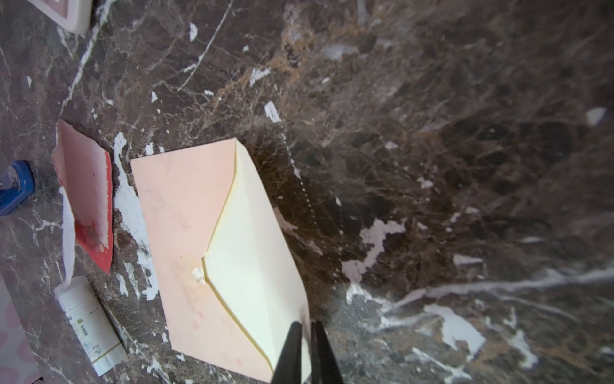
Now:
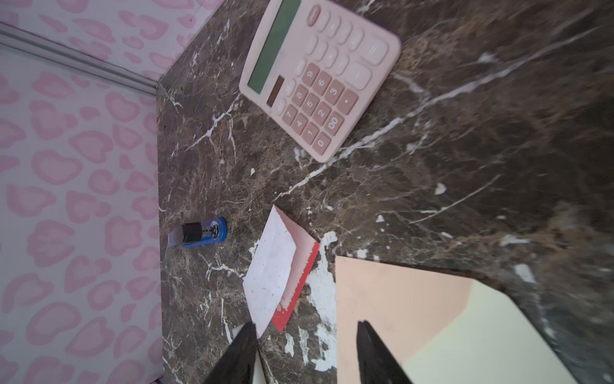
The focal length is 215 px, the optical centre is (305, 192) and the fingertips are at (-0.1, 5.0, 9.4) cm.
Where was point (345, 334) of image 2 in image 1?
[155, 249]
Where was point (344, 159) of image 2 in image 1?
[106, 24]
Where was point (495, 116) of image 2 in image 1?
out of view
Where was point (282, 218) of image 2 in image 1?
[70, 134]
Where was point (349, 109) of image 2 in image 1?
out of view
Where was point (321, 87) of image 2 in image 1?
out of view
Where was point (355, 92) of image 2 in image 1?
out of view
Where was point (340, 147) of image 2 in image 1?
[91, 5]
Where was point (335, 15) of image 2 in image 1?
out of view
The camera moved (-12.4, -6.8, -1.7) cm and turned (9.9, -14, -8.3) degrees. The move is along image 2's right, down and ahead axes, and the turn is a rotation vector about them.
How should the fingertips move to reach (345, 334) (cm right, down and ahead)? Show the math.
Match in image 1: (155, 249)
Lens distortion: small
Without the rotation = (155, 249) rotated by (-9.9, 14, 8.3) degrees = (209, 263)
Shift in x = 209 − 345 = -136 px
Pixels from centre = 209 − 305 = -96 px
Depth = (focal length × move right − pixels from centre × move ahead) / shift = (215 × (-12.4) − (-96) × (-1.7)) / (-136) = (-2666 − 163.2) / (-136) = -2829.2 / (-136) = 20.8 cm
Right of the camera ≈ 3.9 cm
Down from the camera ≈ 12.8 cm
Offset = (right, down, depth) − fingertips = (3.9, 12.8, 20.8) − (-0.1, 5.0, 9.4) = (4.0, 7.8, 11.4) cm
Between the fingers? no
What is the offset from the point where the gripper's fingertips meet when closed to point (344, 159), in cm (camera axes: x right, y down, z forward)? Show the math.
Match in image 1: (106, 24)
Lens distortion: small
Without the rotation = (106, 24) rotated by (-9.9, 14, 8.3) degrees = (217, 79)
Shift in x = 217 − 344 = -127 px
Pixels from centre = 217 − 305 = -88 px
Depth = (focal length × move right − pixels from centre × move ahead) / shift = (215 × (-12.4) − (-88) × (-1.7)) / (-127) = (-2666 − 149.6) / (-127) = -2815.6 / (-127) = 22.2 cm
Right of the camera ≈ 4.1 cm
Down from the camera ≈ -3.2 cm
Offset = (right, down, depth) − fingertips = (4.1, -3.2, 22.2) − (-0.1, 5.0, 9.4) = (4.2, -8.2, 12.8) cm
Between the fingers? no
